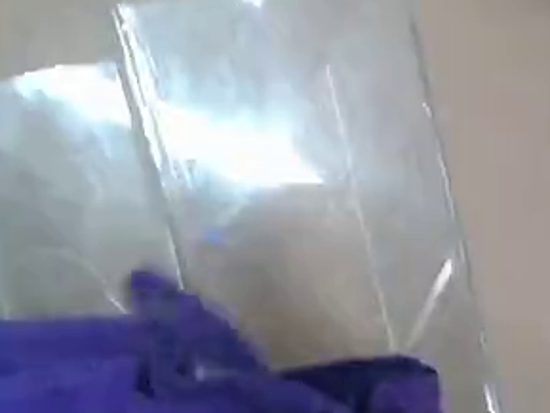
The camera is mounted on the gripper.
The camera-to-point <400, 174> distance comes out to 34.4 cm.
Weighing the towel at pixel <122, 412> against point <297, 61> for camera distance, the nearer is the towel at pixel <122, 412>.
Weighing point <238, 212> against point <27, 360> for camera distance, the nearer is point <27, 360>.
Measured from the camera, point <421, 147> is 34.3 cm away.
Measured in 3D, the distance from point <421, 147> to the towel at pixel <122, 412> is 18.5 cm.
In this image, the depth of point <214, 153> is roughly 34.3 cm.
